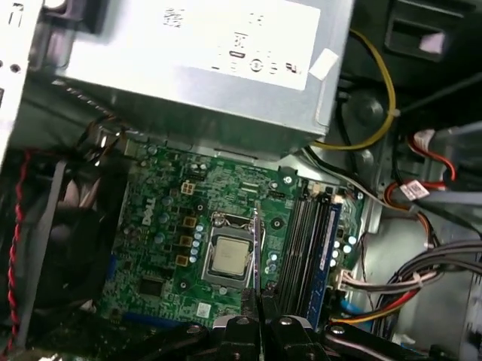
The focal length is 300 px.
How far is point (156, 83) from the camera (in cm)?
14.3
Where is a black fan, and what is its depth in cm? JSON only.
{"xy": [72, 198], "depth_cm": 16.6}
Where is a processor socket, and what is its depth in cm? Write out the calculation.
Location: (228, 261)
Edges: (224, 285), (236, 216)
Span in the image = sqrt((236 - 224)**2 + (285 - 216)**2) = 70 px
Real span ~ 6.6 cm
Depth = focal length * real span / span in the image = 300 * 6.6 / 70 = 28.3 cm
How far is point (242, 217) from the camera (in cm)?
28.3
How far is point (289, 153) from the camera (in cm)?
22.0
